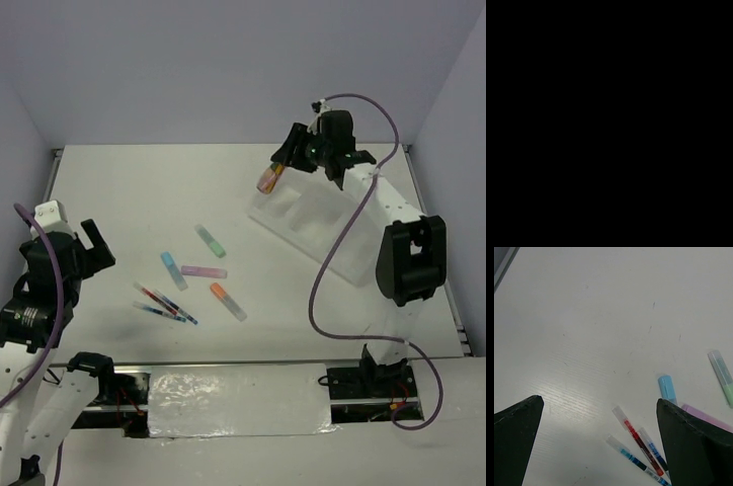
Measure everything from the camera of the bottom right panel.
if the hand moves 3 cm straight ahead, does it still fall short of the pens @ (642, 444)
yes
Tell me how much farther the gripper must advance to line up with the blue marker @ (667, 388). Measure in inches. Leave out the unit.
6.0
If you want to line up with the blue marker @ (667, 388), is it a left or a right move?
right
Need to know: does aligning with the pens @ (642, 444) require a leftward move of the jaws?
no
